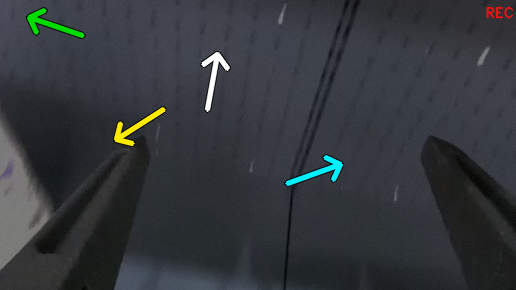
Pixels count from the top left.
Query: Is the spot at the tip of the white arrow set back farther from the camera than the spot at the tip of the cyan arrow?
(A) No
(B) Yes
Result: A
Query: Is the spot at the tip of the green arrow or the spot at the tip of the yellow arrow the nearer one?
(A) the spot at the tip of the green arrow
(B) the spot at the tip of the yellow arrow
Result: A
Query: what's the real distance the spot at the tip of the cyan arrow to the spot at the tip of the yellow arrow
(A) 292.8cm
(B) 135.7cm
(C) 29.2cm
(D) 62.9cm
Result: C
